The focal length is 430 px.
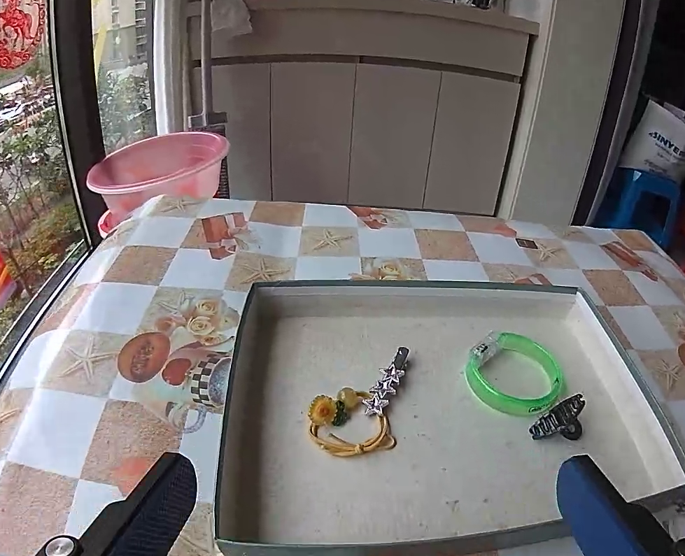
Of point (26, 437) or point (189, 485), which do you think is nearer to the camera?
point (189, 485)

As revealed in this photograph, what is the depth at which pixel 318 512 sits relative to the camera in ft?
0.702

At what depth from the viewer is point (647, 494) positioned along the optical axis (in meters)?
0.211

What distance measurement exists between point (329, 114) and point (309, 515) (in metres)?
1.422

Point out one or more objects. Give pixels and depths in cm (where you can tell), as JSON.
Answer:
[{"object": "star hair clip", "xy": [387, 382], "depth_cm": 28.3}, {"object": "shallow grey tray", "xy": [632, 380], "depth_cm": 26.7}, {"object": "pink basin", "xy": [160, 173]}, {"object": "green bangle", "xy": [513, 373]}, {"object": "yellow flower hair tie", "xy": [350, 428]}]

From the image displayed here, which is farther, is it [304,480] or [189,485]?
[304,480]

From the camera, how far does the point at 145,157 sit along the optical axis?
1.150 meters

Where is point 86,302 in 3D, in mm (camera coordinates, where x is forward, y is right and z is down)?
(345, -234, 15)

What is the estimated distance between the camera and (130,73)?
1.242 metres

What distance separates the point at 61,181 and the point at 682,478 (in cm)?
134.0

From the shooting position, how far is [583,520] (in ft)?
0.255

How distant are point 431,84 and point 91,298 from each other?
1.330 m

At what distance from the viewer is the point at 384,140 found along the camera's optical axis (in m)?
1.499

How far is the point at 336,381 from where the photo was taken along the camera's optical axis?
29.8 cm

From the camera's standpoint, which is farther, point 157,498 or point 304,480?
point 304,480

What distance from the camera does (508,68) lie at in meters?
1.300

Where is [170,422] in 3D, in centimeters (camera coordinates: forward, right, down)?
(25.7, -11.5, 9.2)

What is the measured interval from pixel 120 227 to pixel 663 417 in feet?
1.866
